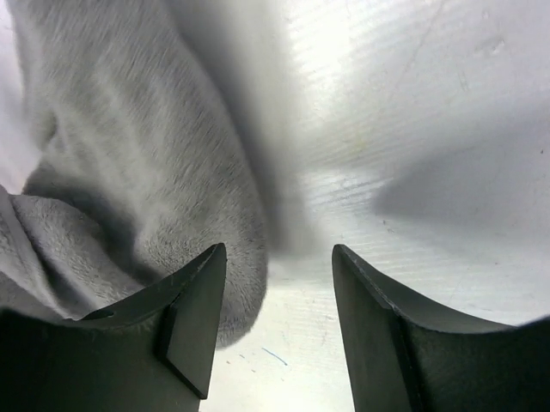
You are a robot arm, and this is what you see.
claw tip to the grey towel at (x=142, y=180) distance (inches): 4.2
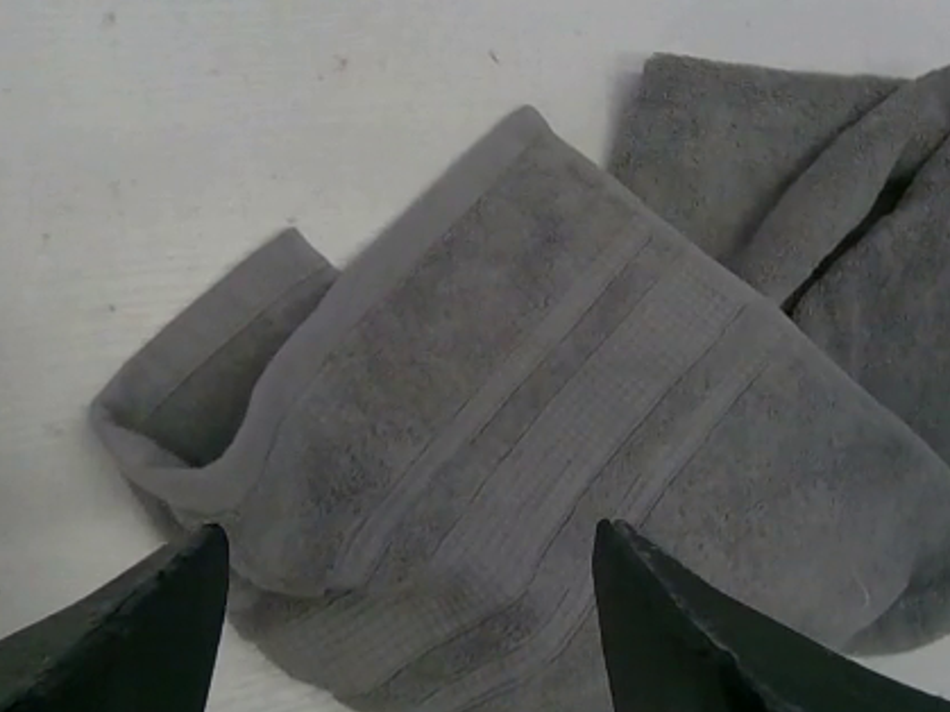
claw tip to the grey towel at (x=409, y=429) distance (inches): 5.9
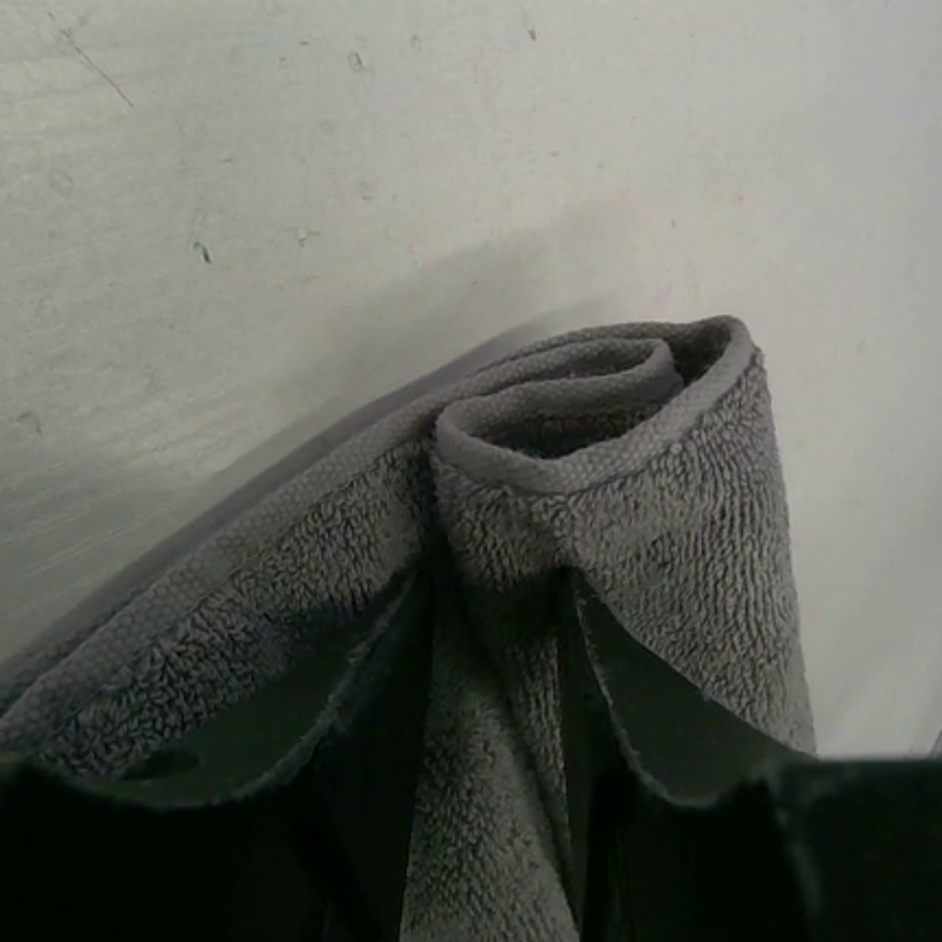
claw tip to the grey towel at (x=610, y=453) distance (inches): 1.2
